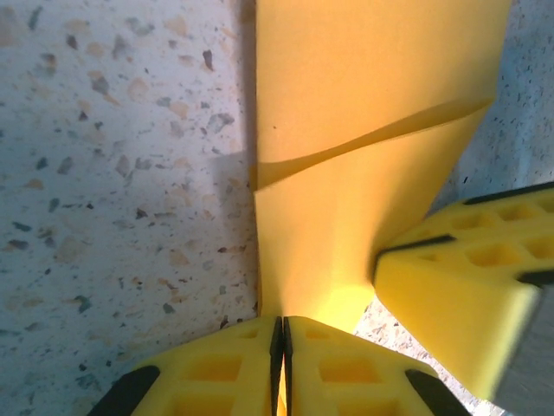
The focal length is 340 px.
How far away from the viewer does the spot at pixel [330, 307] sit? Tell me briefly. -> About 101 millimeters.
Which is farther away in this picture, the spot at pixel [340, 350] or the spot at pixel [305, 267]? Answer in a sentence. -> I think the spot at pixel [305, 267].
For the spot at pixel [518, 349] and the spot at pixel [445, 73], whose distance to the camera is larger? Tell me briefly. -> The spot at pixel [445, 73], by depth.
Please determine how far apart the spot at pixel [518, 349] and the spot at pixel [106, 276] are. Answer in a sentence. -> It's about 91 millimeters.
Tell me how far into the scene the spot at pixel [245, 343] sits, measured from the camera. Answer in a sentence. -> That's 72 millimeters.
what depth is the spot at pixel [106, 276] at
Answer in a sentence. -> The camera is 66 millimeters from the spot at pixel [106, 276].
